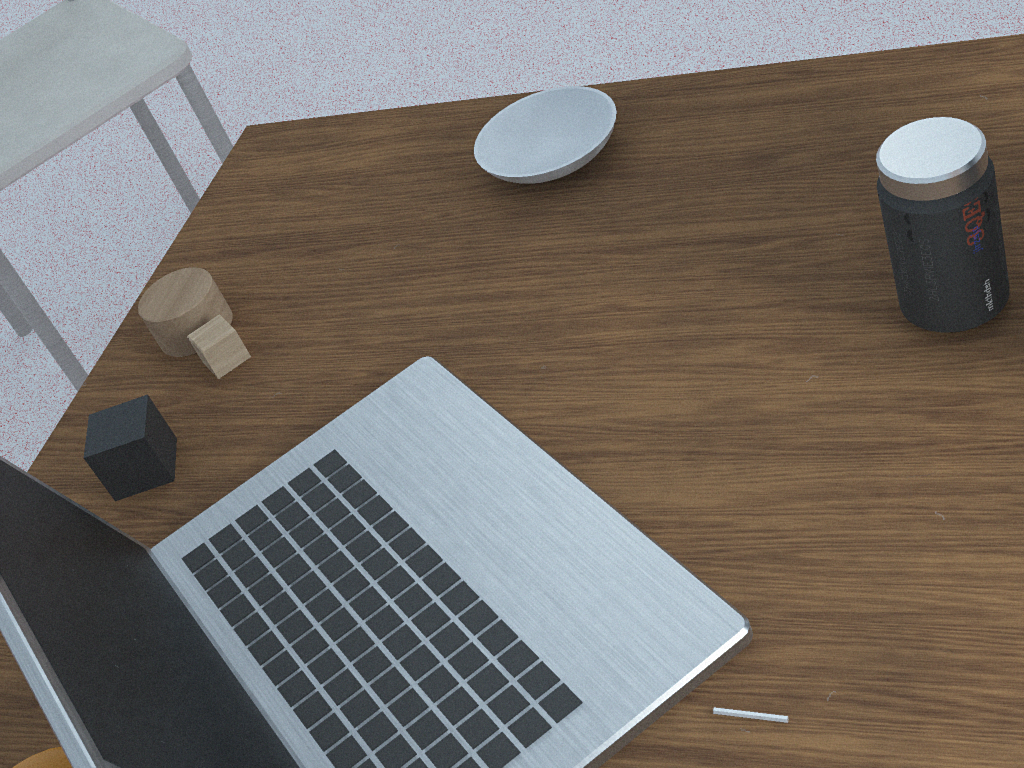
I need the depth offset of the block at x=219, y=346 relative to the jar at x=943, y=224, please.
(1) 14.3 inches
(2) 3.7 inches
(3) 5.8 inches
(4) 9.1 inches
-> 4
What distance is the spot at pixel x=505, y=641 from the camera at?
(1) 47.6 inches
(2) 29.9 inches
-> 2
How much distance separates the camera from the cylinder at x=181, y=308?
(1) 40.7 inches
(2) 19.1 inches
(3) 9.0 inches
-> 1
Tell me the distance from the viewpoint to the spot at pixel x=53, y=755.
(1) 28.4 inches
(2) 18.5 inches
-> 1
